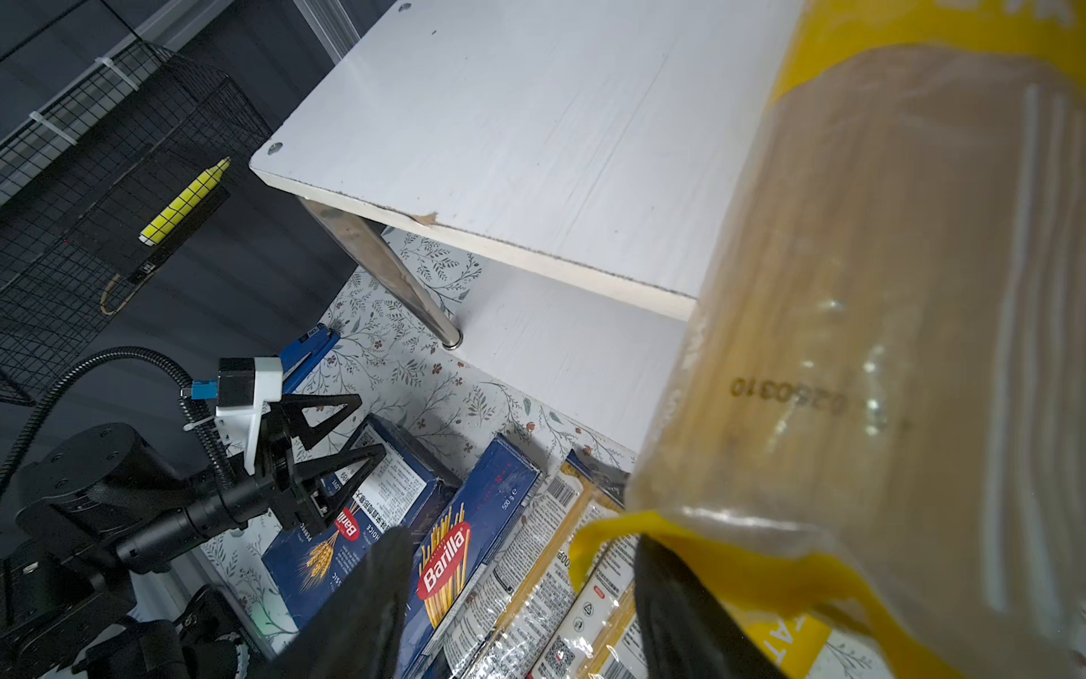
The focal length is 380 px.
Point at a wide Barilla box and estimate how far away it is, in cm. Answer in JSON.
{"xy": [473, 527], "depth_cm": 41.7}
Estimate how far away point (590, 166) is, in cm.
16.8
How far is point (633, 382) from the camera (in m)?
0.406
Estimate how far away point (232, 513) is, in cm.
34.2
